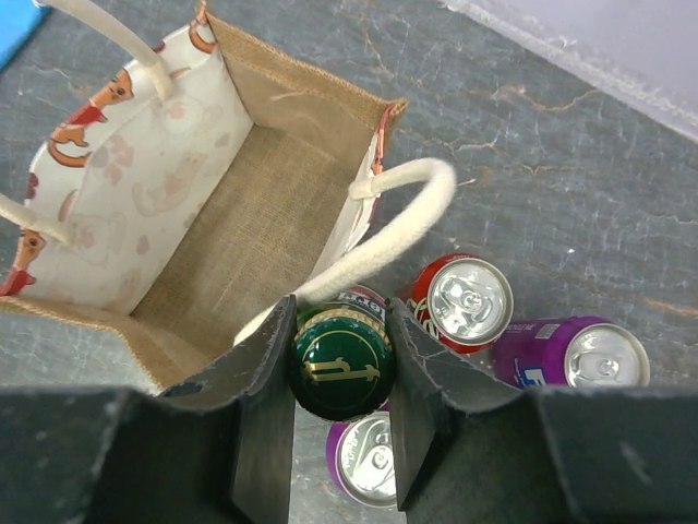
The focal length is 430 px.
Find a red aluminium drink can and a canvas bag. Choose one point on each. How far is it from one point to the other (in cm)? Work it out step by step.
Red aluminium drink can: at (461, 297), depth ≈ 26.3 cm
Canvas bag: at (188, 202), depth ≈ 35.7 cm
Offset across the image ≈ 21.7 cm
Depth offset = 35.7 - 26.3 = 9.4 cm
Total distance = sqrt(offset across the image^2 + depth offset^2) = sqrt(21.7^2 + 9.4^2) = 23.6 cm
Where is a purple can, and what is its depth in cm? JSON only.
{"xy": [578, 352], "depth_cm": 26.2}
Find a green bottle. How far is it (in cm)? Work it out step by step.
Position in the image: (343, 357)
Edges: (291, 353), (393, 353)
Span in pixels = 393 - 291 = 102 px
Real span ≈ 2.7 cm
Depth = focal length * real span / span in pixels = 430 * 2.7 / 102 = 11.4 cm
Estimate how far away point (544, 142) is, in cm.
40.2
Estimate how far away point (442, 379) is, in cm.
8.1
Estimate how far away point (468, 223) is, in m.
0.388
